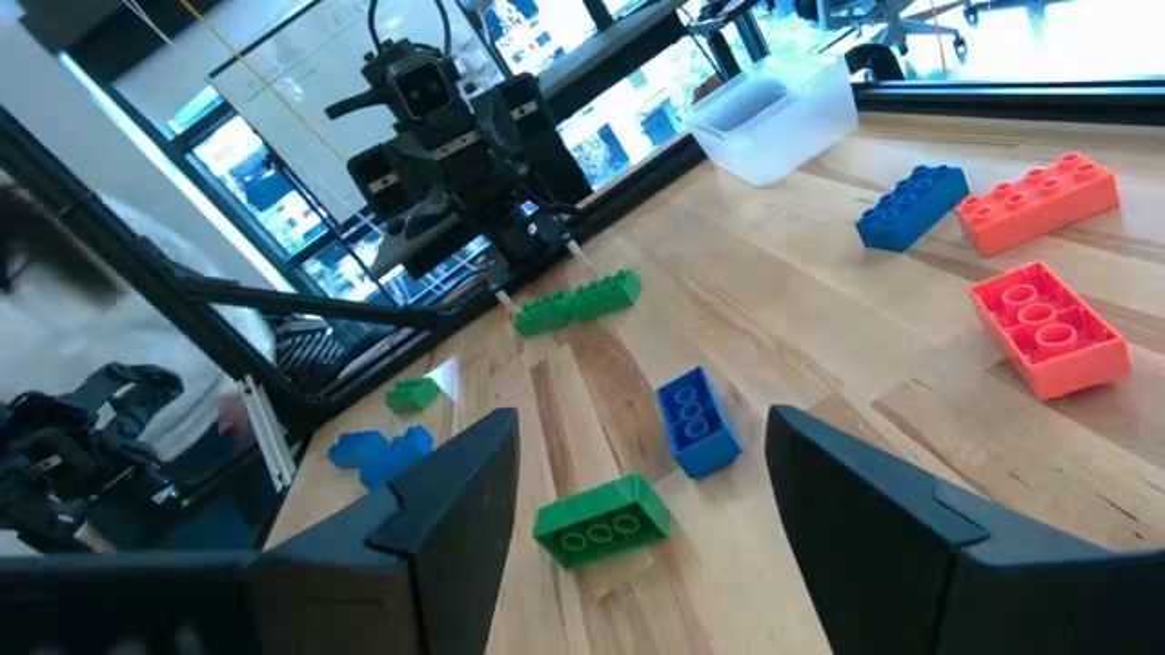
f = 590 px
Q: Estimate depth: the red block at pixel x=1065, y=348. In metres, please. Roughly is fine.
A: Approximately 0.23 metres
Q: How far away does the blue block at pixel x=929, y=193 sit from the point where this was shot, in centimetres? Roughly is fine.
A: Approximately 37 centimetres
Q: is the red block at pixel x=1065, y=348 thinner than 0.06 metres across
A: Yes
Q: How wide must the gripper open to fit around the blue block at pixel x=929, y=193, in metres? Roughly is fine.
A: Approximately 0.03 metres
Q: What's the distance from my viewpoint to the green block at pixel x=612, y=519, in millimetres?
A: Approximately 297 millimetres
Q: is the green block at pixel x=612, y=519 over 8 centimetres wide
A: No
